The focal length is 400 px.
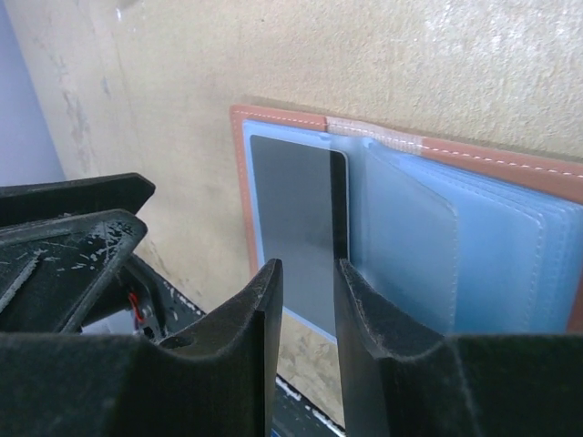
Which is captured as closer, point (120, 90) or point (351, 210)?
point (351, 210)

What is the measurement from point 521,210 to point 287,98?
0.100 m

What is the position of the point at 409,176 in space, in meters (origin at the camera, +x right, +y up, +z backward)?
(0.037, 0.013, -0.121)

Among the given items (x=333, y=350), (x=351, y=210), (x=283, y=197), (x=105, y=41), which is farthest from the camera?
(x=105, y=41)

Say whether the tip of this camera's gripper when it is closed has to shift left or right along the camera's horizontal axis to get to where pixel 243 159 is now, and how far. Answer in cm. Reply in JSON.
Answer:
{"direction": "left", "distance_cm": 2.9}

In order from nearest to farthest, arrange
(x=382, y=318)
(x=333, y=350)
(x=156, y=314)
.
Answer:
(x=382, y=318) → (x=333, y=350) → (x=156, y=314)

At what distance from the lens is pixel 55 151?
0.661 meters

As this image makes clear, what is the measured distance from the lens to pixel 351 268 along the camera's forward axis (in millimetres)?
127

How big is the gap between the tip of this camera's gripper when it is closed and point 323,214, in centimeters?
2.2

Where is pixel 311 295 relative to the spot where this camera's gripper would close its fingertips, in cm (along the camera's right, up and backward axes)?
(0.3, -1.8, -3.3)

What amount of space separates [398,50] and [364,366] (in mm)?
91

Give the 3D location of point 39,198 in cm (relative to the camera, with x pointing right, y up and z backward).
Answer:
(-11.4, 0.9, -18.5)

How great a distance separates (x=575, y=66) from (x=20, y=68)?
0.725 metres

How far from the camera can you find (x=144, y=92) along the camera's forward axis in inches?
10.79

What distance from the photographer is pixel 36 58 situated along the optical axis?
0.501 metres

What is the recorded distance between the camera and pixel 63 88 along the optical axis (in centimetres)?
44.7

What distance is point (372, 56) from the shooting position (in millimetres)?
123

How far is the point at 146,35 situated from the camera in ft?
0.796

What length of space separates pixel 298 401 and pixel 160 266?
204 millimetres

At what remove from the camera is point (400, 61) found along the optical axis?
0.382 feet

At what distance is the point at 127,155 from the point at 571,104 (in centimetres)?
33.3

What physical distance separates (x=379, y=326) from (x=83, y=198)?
0.162 meters

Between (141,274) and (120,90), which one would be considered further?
(141,274)

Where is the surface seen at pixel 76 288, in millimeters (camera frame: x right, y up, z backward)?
(-78, -26, -147)

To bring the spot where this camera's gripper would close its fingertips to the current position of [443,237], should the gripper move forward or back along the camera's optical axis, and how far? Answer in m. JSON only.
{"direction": "back", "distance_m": 0.033}

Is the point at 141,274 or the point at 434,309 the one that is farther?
the point at 141,274

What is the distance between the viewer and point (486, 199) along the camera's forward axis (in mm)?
102
